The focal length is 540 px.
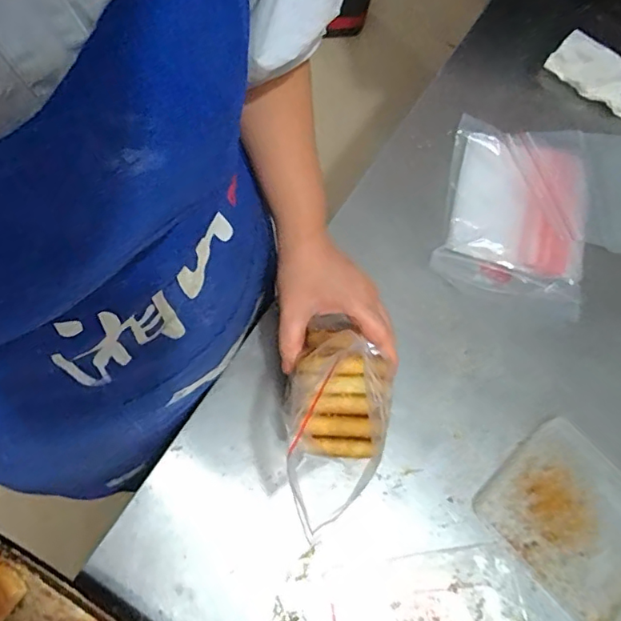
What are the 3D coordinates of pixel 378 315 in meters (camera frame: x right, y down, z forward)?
(0.057, 0.002, 0.459)

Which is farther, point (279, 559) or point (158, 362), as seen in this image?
point (279, 559)

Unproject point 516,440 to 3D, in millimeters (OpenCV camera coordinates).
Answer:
(199, 123, 552)

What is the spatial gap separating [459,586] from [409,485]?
3.57 inches

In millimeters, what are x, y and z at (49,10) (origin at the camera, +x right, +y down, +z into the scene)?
(-81, -93, 152)

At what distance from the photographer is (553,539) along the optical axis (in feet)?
1.73

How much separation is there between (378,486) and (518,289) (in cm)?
25.1

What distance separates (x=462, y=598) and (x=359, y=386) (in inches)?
8.60

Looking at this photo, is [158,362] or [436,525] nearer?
[158,362]

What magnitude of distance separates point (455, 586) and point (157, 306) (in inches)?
14.61

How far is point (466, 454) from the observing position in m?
0.55

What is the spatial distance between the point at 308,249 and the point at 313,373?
0.10 metres

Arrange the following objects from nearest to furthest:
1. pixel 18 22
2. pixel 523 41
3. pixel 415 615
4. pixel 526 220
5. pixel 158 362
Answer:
1. pixel 18 22
2. pixel 158 362
3. pixel 415 615
4. pixel 526 220
5. pixel 523 41

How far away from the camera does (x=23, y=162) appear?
6.19 inches

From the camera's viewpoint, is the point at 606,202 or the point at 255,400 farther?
the point at 606,202

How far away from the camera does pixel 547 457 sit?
0.54 meters

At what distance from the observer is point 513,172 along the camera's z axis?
0.63 meters

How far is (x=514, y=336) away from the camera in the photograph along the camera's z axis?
22.91 inches

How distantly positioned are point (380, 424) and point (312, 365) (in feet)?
0.24

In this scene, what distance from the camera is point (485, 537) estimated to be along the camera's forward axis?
52.7 cm

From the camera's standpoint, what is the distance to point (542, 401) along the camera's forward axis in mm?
571

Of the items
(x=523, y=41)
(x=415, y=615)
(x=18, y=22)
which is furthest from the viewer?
(x=523, y=41)

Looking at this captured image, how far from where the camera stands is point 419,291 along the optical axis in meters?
0.61
